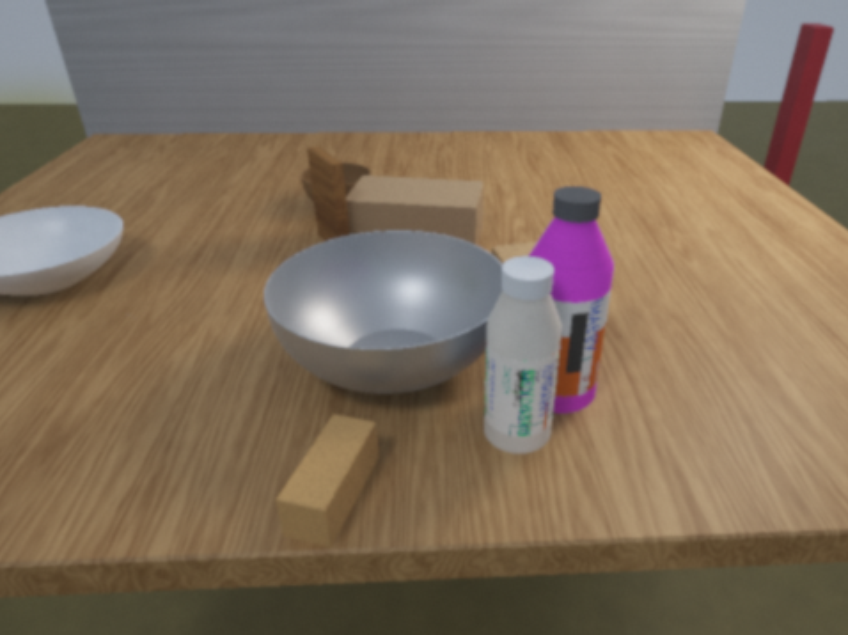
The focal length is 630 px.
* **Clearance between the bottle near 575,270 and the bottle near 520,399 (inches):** 0.2
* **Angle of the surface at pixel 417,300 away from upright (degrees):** 49
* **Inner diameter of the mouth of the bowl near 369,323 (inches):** 7.0
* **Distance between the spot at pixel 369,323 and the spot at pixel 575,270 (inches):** 8.3
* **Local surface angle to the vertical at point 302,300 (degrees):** 29
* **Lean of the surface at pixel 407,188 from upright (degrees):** 90
